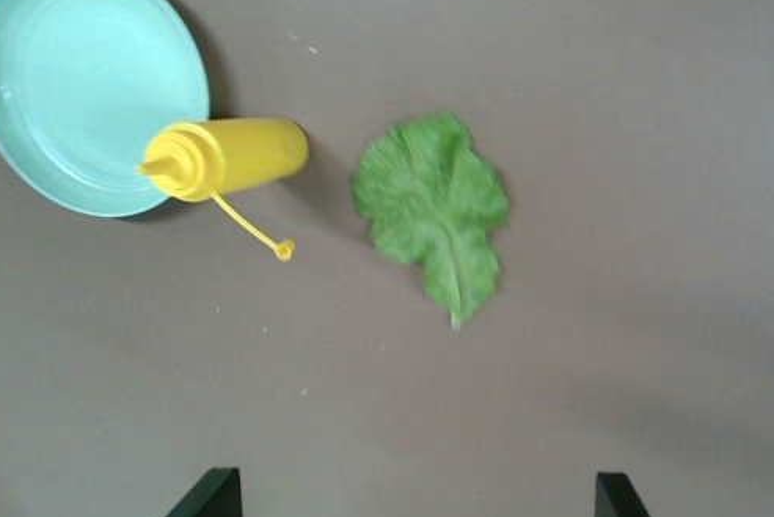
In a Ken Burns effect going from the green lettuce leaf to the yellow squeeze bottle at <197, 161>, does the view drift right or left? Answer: left
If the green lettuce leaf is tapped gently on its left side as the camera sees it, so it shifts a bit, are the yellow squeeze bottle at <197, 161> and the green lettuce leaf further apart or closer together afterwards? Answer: further apart
